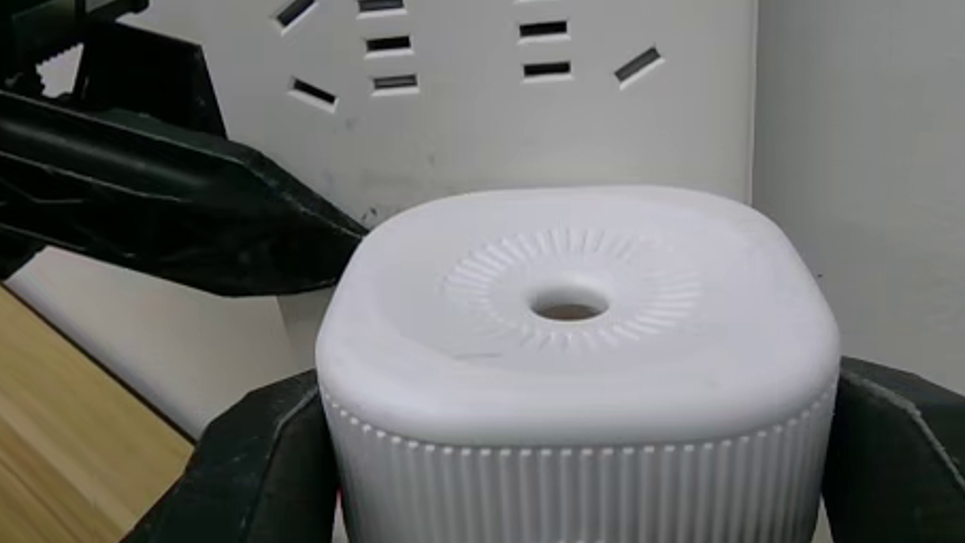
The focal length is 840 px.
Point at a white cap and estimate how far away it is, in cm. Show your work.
Position in the image: (576, 377)
Edges: (337, 446), (825, 446)
Span in pixels = 825 - 337 = 488 px
Physical span: about 4.9 cm
Distance = focal length * physical span / span in pixels = 840 * 4.9 / 488 = 8.4 cm
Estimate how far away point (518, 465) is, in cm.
7.5
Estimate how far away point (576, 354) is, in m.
0.08
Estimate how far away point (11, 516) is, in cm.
40.5
